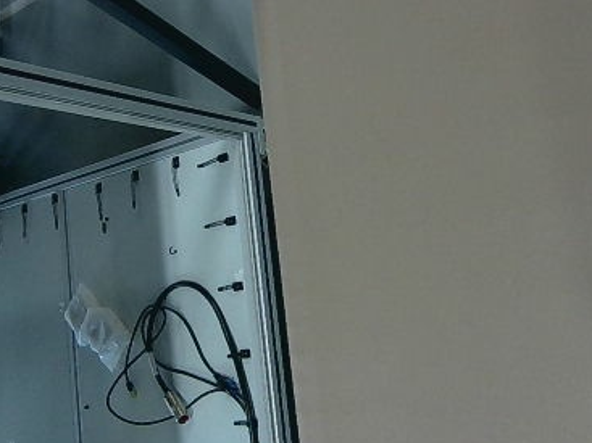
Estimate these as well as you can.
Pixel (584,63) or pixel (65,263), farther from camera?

pixel (65,263)

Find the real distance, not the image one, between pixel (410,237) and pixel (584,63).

146 mm

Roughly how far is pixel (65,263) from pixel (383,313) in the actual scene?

791 mm

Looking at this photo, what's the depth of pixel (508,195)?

441 mm

